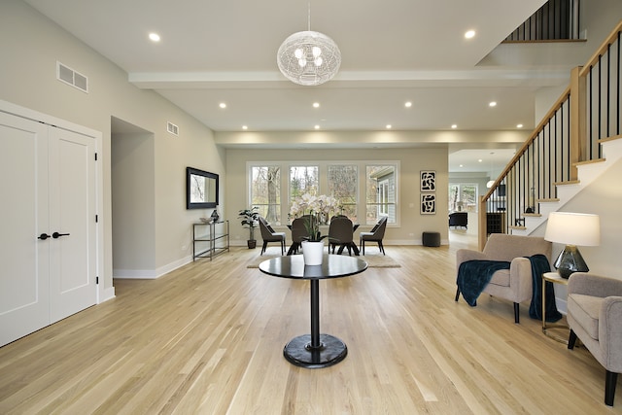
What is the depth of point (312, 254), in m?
2.434
